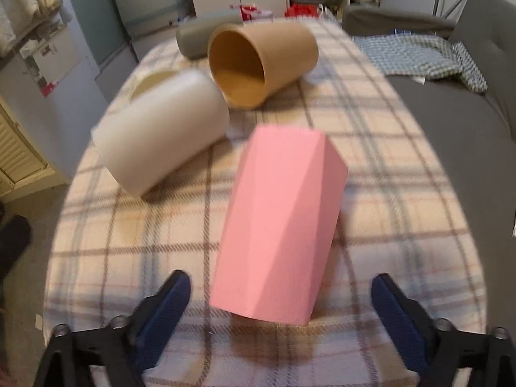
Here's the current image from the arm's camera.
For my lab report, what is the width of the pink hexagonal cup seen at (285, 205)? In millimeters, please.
~53 mm.
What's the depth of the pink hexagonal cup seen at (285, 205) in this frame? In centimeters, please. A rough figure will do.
~11 cm.
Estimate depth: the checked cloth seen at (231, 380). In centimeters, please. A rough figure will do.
~11 cm.
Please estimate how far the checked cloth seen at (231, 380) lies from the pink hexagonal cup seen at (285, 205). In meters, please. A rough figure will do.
~0.11 m.
